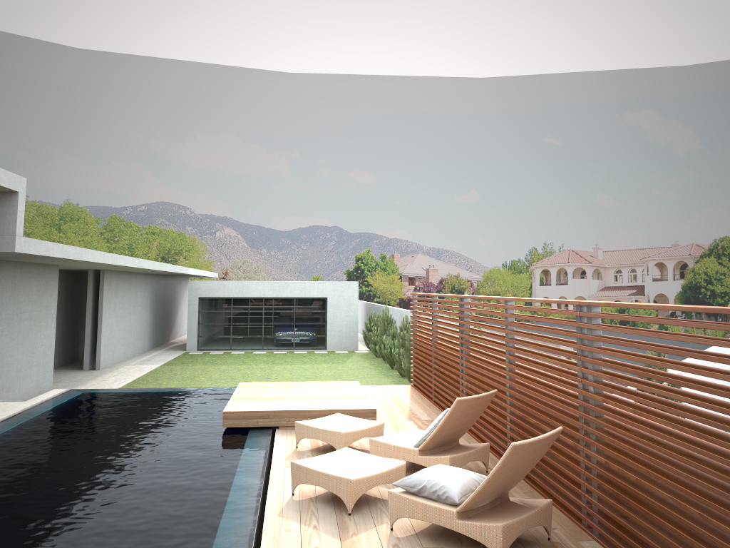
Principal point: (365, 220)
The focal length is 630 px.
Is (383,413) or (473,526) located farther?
(383,413)

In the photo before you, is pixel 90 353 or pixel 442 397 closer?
pixel 442 397

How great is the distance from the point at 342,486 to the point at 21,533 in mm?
2439

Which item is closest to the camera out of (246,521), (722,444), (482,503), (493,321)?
(722,444)

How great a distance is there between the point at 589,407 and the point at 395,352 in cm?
1478

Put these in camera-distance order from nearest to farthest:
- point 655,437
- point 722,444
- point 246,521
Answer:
point 722,444 → point 655,437 → point 246,521

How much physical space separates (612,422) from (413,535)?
5.52 ft

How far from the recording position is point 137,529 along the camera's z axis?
4802 millimetres

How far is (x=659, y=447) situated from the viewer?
3827 mm

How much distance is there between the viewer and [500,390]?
22.9 feet

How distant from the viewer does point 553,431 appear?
4516mm

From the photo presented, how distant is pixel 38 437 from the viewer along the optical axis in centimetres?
771

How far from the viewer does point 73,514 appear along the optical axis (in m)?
5.12

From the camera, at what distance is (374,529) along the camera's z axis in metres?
4.82

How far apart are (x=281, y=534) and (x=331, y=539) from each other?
0.39 metres

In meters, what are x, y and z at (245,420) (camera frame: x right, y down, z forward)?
(-1.54, 2.58, 8.14)

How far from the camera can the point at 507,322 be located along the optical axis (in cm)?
657

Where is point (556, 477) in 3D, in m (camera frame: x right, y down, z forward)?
(1.61, 2.15, 5.31)

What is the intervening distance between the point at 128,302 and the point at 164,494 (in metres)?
17.4

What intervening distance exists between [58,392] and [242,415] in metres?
4.76

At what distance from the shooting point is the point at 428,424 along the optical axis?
8.55m

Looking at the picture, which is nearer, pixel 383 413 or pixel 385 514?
pixel 385 514

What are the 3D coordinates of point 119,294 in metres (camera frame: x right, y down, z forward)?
(-8.05, 2.40, 20.65)
